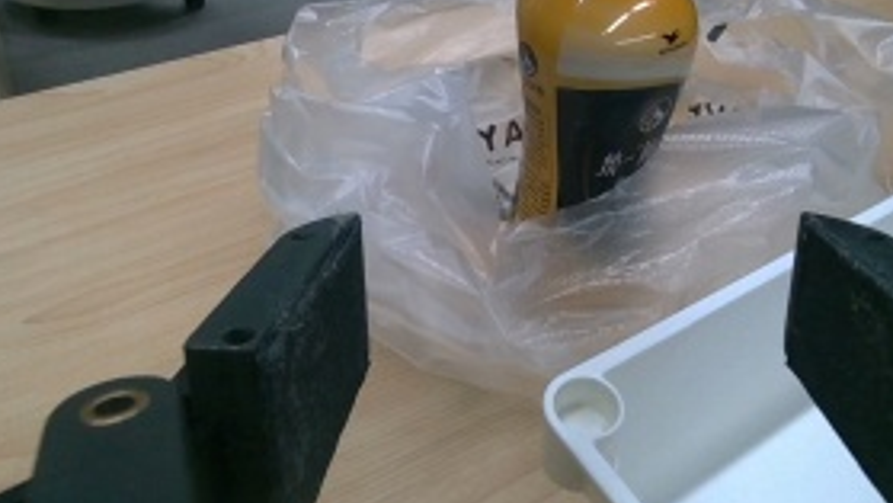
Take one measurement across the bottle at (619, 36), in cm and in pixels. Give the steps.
True size: about 5.3 cm
Opposite edges: (520, 36), (696, 36)
Apparent size = 696 - 520 = 176 px
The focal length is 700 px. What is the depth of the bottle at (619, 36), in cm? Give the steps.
Distance from the camera = focal length * true size / apparent size = 700 * 5.3 / 176 = 21.1 cm
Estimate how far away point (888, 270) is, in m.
0.08
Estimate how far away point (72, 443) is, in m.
0.06
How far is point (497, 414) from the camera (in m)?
0.25
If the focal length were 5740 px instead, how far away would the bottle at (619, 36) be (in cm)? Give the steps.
Distance from the camera = focal length * true size / apparent size = 5740 * 5.3 / 176 = 172.9 cm
